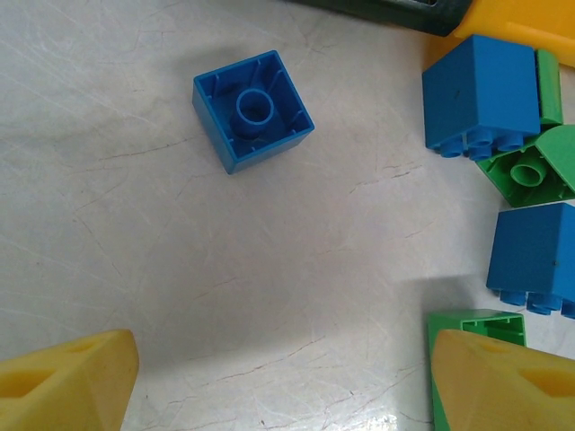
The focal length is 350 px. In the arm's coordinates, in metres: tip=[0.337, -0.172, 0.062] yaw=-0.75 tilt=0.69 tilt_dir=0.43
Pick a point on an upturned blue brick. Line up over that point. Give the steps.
Upturned blue brick: at (254, 110)
Where the gripper would land: (251, 328)
Error right in the picture ~ -0.003 m
Error up in the picture ~ 0.078 m
Picture right, in the arm's axes = (cos(yaw), sin(yaw)) = (cos(-0.75), sin(-0.75)) = (0.732, -0.682)
Picture up, in the arm's axes = (-sin(yaw), cos(yaw)) = (0.682, 0.732)
Move = error right * picture right + error up * picture up = -0.003 * (0.732, -0.682) + 0.078 * (0.682, 0.732) = (0.051, 0.059) m
New position = tip + move = (0.337, -0.172) + (0.051, 0.059) = (0.388, -0.113) m
Length of the move = sqrt(0.051**2 + 0.059**2) = 0.078 m
Lined up already (within 0.02 m)? 0.078 >= 0.02, so no
